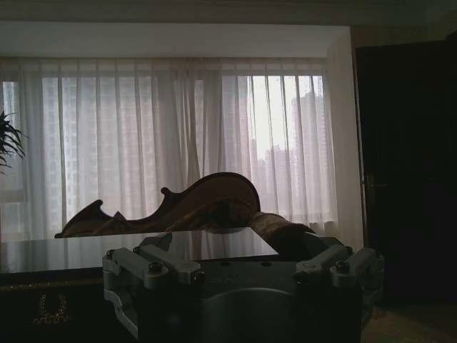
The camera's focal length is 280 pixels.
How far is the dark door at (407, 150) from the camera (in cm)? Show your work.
Real size ≈ 193.0 cm
Endpoints: (407, 44), (407, 301)
Apparent size = 301 - 44 = 257 px
Distance from the camera = focal length × real size / apparent size = 280 × 193.0 / 257 = 210.3 cm
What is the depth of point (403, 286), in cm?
205.0
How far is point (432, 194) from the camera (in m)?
2.045
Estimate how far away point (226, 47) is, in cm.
259.4
